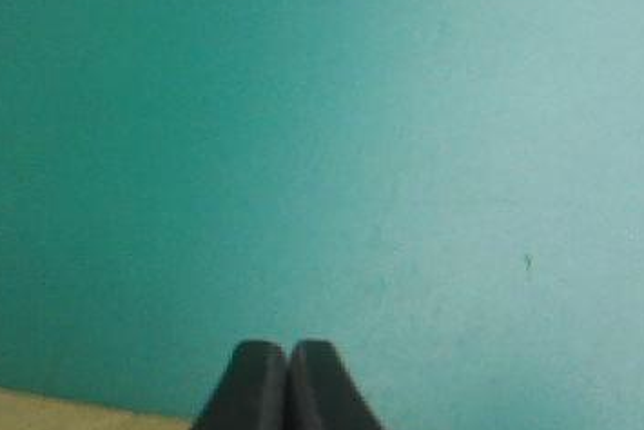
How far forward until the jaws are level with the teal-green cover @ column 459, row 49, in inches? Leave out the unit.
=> 8.1
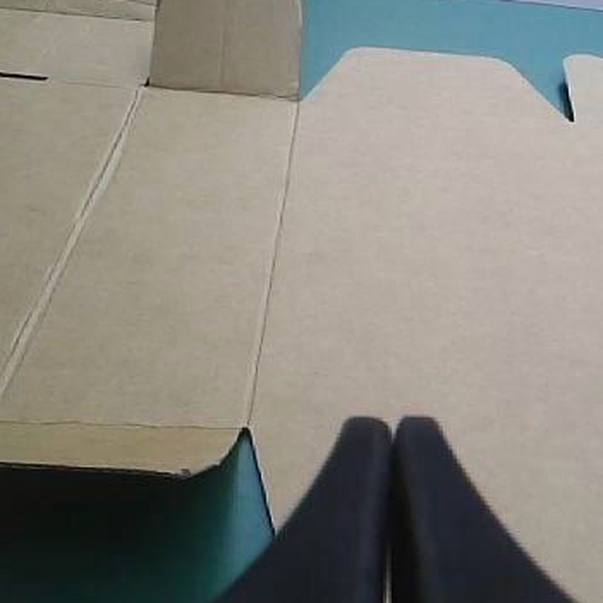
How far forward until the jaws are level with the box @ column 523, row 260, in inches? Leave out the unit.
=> 11.4
